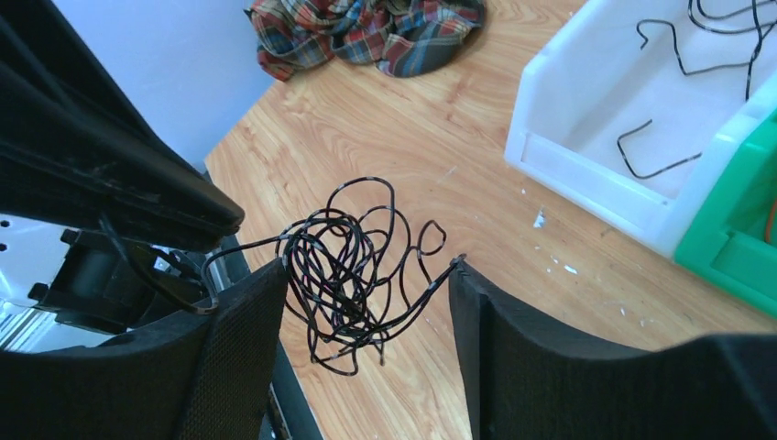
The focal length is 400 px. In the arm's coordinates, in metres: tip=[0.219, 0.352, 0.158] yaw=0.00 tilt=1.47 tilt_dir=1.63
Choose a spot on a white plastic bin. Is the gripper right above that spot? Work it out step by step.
White plastic bin: pixel (600, 86)
Going straight down, the gripper lands at: (491, 357)
Error right in the image ~ 0.114 m
Error up in the image ~ 0.170 m
Image right, in the arm's axes = (cos(yaw), sin(yaw)) = (cos(0.00), sin(0.00)) = (1.000, 0.000)
Image up, in the arm's axes = (-sin(yaw), cos(yaw)) = (0.000, 1.000)
Move = error right * image right + error up * image up = 0.114 * (1.000, 0.000) + 0.170 * (0.000, 1.000) = (0.114, 0.170) m
Goal = tip + move = (0.219, 0.352) + (0.114, 0.170) = (0.333, 0.522) m
Length of the move = sqrt(0.114**2 + 0.170**2) = 0.205 m
Lined up (within 0.02 m)? 0.205 >= 0.02, so no
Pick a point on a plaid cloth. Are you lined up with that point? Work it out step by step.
Plaid cloth: pixel (400, 34)
Going straight down, the gripper lands at: (491, 357)
Error right in the image ~ -0.042 m
Error up in the image ~ 0.350 m
Image right, in the arm's axes = (cos(yaw), sin(yaw)) = (cos(0.00), sin(0.00)) = (1.000, 0.000)
Image up, in the arm's axes = (-sin(yaw), cos(yaw)) = (0.000, 1.000)
Move = error right * image right + error up * image up = -0.042 * (1.000, 0.000) + 0.350 * (0.000, 1.000) = (-0.042, 0.350) m
Goal = tip + move = (0.219, 0.352) + (-0.042, 0.350) = (0.177, 0.702) m
Length of the move = sqrt((-0.042)**2 + 0.350**2) = 0.353 m
Lined up (within 0.02 m)? 0.353 >= 0.02, so no
